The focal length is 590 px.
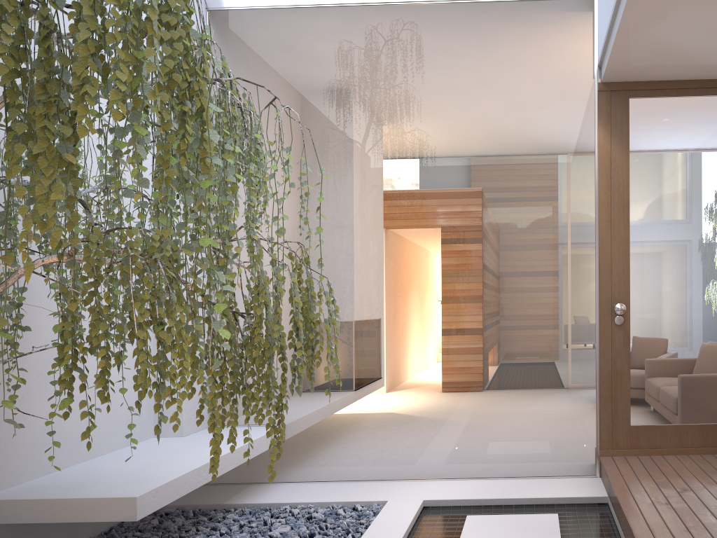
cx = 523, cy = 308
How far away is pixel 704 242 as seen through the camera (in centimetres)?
388

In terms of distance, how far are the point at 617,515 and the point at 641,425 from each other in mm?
887

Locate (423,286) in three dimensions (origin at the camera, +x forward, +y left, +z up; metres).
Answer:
(3.90, 0.67, 0.15)

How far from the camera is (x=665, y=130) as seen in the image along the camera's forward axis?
388 centimetres

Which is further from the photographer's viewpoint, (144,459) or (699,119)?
(699,119)

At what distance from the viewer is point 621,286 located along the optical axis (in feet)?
12.7

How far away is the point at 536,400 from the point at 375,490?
1.16 m

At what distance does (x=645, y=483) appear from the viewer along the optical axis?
3.28 metres

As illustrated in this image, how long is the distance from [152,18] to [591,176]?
120 inches

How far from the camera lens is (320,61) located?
154 inches

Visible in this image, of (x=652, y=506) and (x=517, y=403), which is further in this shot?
(x=517, y=403)

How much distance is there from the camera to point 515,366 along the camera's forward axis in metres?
3.90

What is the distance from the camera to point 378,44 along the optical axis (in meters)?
3.90

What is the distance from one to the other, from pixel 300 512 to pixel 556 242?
2251 mm

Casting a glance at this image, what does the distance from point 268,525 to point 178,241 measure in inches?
85.3

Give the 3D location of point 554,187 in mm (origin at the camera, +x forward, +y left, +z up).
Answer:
(3887, -187, 801)

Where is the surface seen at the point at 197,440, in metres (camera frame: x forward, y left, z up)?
(3.52, 1.94, -0.79)

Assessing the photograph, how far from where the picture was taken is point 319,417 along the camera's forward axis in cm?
392

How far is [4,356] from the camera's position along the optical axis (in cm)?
261

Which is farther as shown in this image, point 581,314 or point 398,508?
point 581,314

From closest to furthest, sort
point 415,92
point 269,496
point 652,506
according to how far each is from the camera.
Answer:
point 652,506 → point 269,496 → point 415,92

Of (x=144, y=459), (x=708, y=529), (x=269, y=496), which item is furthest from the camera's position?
(x=269, y=496)

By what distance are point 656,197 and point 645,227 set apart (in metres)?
0.20
